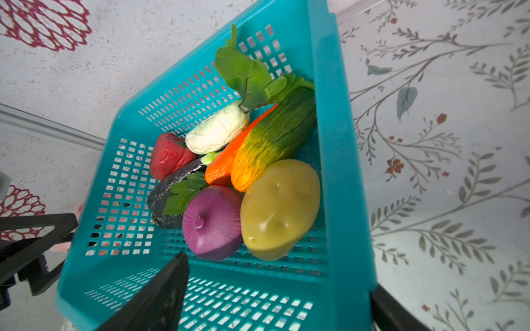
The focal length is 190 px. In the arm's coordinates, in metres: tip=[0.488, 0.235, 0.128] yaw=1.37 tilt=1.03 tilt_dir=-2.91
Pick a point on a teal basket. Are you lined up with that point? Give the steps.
Teal basket: pixel (247, 294)
Going straight down, the gripper lands at: (325, 258)
Offset right in the picture ≈ -0.060 m
Offset up in the picture ≈ -0.026 m
Picture right, in the arm's axes = (cos(yaw), sin(yaw)) = (cos(1.37), sin(1.37)) = (0.199, 0.980)
Picture up, in the arm's axes = (-sin(yaw), cos(yaw)) = (-0.980, 0.199)
Move = offset right × picture right + offset up × picture up = -0.060 × (0.199, 0.980) + (-0.026) × (-0.980, 0.199) = (0.014, -0.064) m
Goal = tip + move = (0.488, 0.235) + (0.014, -0.064) = (0.502, 0.171) m
Distance to move = √(0.014² + (-0.064)²) = 0.066 m
Lined up (within 0.02 m)? 0.066 ≥ 0.02, so no
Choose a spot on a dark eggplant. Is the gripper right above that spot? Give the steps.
Dark eggplant: pixel (168, 222)
Going straight down, the gripper lands at: (325, 258)
Offset right in the picture ≈ -0.186 m
Offset up in the picture ≈ 0.040 m
Picture right, in the arm's axes = (cos(yaw), sin(yaw)) = (cos(1.37), sin(1.37)) = (0.199, 0.980)
Picture up, in the arm's axes = (-sin(yaw), cos(yaw)) = (-0.980, 0.199)
Move = offset right × picture right + offset up × picture up = -0.186 × (0.199, 0.980) + 0.040 × (-0.980, 0.199) = (-0.076, -0.174) m
Goal = tip + move = (0.488, 0.235) + (-0.076, -0.174) = (0.412, 0.061) m
Distance to move = √((-0.076)² + (-0.174)²) = 0.190 m
Lined up (within 0.02 m)? 0.190 ≥ 0.02, so no
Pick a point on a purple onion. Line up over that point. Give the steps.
Purple onion: pixel (212, 219)
Going straight down, the gripper lands at: (325, 258)
Offset right in the picture ≈ -0.079 m
Offset up in the picture ≈ 0.032 m
Picture right, in the arm's axes = (cos(yaw), sin(yaw)) = (cos(1.37), sin(1.37)) = (0.199, 0.980)
Picture up, in the arm's axes = (-sin(yaw), cos(yaw)) = (-0.980, 0.199)
Move = offset right × picture right + offset up × picture up = -0.079 × (0.199, 0.980) + 0.032 × (-0.980, 0.199) = (-0.047, -0.071) m
Goal = tip + move = (0.488, 0.235) + (-0.047, -0.071) = (0.441, 0.164) m
Distance to move = √((-0.047)² + (-0.071)²) = 0.085 m
Lined up already (within 0.02 m)? 0.085 ≥ 0.02, so no
